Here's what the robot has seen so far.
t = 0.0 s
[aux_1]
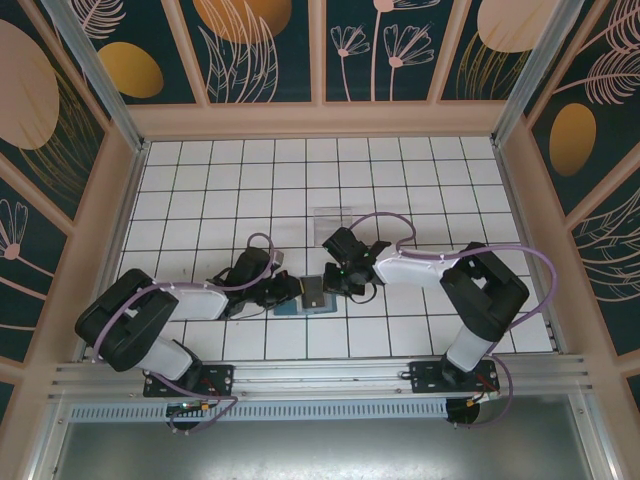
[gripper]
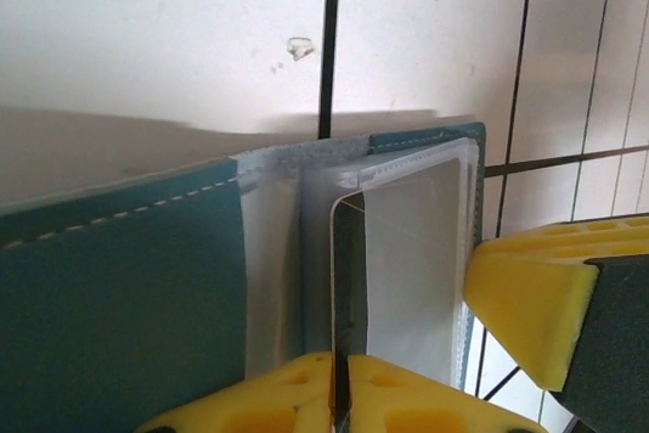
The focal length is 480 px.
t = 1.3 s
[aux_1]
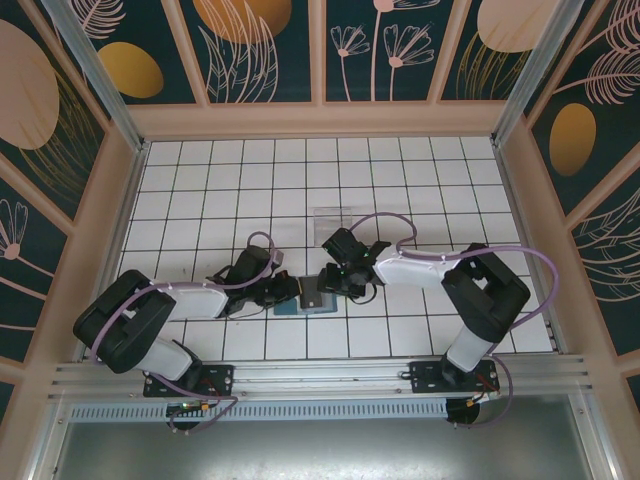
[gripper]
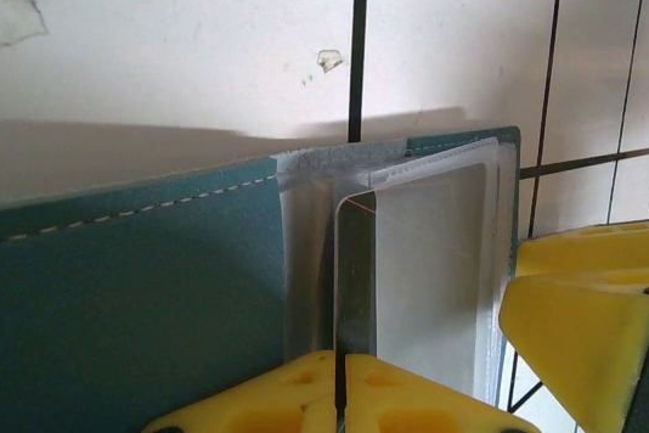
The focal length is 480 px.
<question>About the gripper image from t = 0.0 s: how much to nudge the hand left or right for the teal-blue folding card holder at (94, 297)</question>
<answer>Left by 3.1 cm.</answer>
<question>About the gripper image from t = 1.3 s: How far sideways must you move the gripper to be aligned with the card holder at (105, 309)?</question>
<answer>Left by 3.0 cm.</answer>
